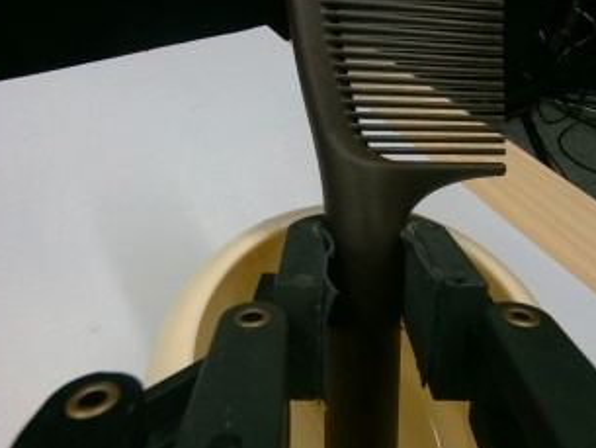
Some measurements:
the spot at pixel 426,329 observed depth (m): 0.07
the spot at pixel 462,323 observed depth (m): 0.07
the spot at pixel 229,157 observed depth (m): 0.29
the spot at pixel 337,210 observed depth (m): 0.09
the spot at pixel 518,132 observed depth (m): 1.45
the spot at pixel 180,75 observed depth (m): 0.36
